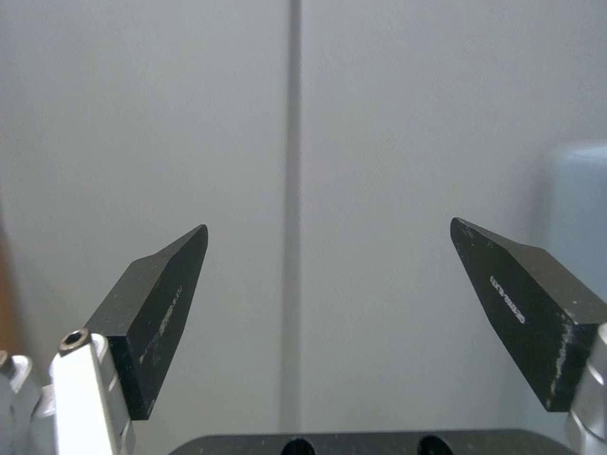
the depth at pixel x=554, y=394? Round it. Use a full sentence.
The camera sees pixel x=554, y=394 at a depth of 8 centimetres.
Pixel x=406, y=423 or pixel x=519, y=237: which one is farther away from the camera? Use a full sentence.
Of the two, pixel x=406, y=423 and pixel x=519, y=237, the farther is pixel x=406, y=423.
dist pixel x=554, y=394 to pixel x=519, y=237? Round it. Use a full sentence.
The segment joining pixel x=554, y=394 and pixel x=519, y=237 has a length of 28 centimetres.
